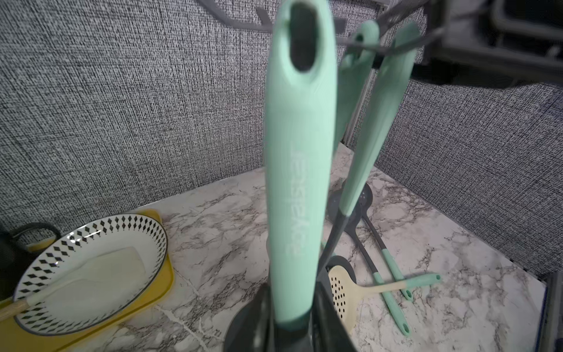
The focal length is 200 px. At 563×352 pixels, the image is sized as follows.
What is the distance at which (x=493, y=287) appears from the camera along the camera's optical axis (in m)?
0.456

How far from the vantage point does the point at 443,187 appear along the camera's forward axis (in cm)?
66.2

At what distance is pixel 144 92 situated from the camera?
0.398m

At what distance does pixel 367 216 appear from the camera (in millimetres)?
564

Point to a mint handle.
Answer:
(298, 182)

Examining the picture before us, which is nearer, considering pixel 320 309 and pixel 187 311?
pixel 320 309

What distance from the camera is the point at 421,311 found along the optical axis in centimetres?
39.6

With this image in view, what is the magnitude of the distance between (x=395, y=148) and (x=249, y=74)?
57.7 centimetres

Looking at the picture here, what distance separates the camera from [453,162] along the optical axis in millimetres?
620

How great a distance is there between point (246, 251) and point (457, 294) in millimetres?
471

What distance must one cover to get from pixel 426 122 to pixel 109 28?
818mm

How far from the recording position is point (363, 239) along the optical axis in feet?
1.655

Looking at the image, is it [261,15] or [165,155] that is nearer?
[261,15]

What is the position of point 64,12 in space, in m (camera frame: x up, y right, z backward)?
(0.237, -0.338, -0.298)

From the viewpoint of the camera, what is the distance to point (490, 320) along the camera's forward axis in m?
0.402

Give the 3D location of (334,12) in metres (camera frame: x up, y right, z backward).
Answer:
(0.437, 0.130, -0.550)

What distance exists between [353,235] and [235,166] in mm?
394

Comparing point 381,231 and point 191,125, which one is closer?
point 191,125
